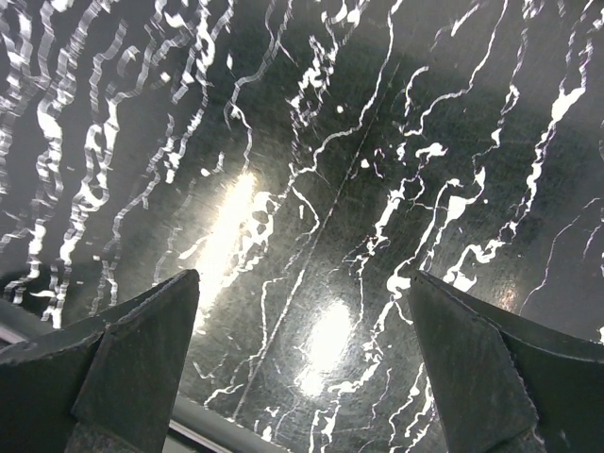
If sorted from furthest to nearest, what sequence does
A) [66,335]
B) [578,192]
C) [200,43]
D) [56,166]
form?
1. [56,166]
2. [200,43]
3. [578,192]
4. [66,335]

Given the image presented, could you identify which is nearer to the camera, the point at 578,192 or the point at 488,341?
the point at 488,341

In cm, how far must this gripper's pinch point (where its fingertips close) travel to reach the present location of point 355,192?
16.7

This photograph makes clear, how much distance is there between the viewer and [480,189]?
28.9cm

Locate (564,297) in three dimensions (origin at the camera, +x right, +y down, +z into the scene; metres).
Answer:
(0.202, 0.052, 0.285)

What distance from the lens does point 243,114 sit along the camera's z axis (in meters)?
0.311

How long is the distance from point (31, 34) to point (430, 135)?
0.367 meters

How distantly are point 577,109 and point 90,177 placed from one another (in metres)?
0.408

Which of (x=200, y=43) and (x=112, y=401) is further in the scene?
(x=200, y=43)

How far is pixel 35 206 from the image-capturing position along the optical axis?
345mm

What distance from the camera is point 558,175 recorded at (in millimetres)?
280

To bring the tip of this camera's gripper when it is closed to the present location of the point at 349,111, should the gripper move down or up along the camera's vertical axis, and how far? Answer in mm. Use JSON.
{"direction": "up", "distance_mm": 115}

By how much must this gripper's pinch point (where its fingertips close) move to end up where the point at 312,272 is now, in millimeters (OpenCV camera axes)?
(8, 16, 163)

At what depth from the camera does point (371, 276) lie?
1.002 ft

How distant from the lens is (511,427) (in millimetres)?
75

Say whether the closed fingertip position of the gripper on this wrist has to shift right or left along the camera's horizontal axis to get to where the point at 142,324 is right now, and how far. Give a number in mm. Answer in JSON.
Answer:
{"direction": "left", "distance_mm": 42}

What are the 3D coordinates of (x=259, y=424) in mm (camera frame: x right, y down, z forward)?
(-42, 173, 329)

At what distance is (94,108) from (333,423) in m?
0.351

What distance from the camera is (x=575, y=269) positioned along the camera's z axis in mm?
283

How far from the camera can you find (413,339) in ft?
0.997

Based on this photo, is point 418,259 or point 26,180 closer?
point 418,259

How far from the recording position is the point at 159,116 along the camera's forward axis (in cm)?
32.2

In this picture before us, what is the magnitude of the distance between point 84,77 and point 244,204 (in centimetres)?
18.8

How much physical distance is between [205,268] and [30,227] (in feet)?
0.585

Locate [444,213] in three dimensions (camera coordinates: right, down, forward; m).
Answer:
(0.110, -0.013, 0.294)

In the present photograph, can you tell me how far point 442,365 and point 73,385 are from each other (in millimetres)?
97

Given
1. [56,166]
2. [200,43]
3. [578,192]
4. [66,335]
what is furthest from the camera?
[56,166]
